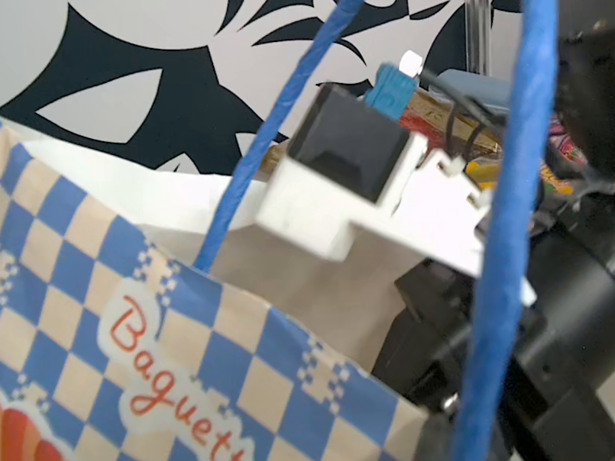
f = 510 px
Guess how far the surface at (37, 229) is from the lens. Answer in metres. Digits only.
Answer:
0.182
Any idea how far the surface at (437, 218) is from the surface at (188, 391)? Answer in metres. Digits only.
Answer:
0.084
How far off is the surface at (419, 212) from the surface at (506, 331)? Answer in metres. Digits only.
Answer:
0.104
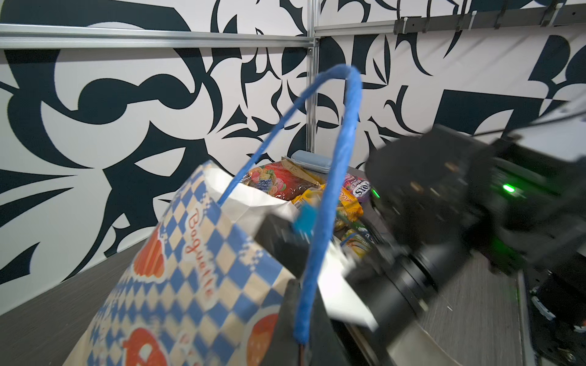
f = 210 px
Guess how far the surface at (123, 110) is from the lens. Answer in metres. Digits only.
Answer:
0.440
Any idea how far the surface at (531, 338) is from the surface at (473, 131)? Answer in metres. Digits only.
Answer:
0.464
How far off is the surface at (461, 159) from the surface at (399, 143)? Answer in metres. Digits only.
Answer:
0.036
